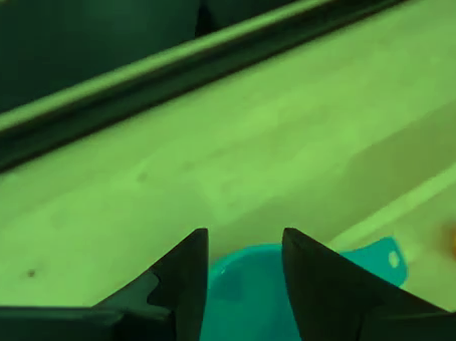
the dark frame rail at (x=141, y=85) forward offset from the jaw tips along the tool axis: 13.3 centimetres
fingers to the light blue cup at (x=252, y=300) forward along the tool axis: 8.0 centimetres
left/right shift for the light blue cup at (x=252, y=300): right: 1.5 centimetres
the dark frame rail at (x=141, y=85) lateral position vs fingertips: left: 6.0 centimetres
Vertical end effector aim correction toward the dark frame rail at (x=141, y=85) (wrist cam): up
